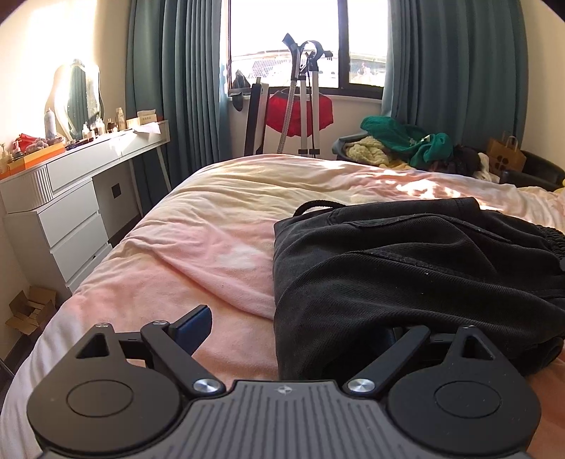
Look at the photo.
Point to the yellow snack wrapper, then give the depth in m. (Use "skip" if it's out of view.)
skip
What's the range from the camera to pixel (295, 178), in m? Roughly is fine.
Approximately 0.6m
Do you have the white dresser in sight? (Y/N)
Y
